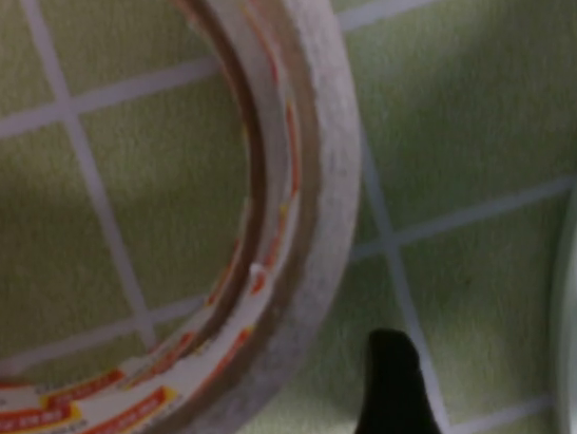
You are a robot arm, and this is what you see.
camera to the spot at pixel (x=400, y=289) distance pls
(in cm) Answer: 13.1 centimeters
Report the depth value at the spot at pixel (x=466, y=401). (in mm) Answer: 134 millimeters
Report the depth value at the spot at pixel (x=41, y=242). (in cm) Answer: 12.1 centimeters
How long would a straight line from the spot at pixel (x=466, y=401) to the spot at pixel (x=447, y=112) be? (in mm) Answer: 60 millimeters
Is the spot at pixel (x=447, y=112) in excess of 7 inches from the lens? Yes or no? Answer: no
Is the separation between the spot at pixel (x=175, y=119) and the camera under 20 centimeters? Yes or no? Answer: yes
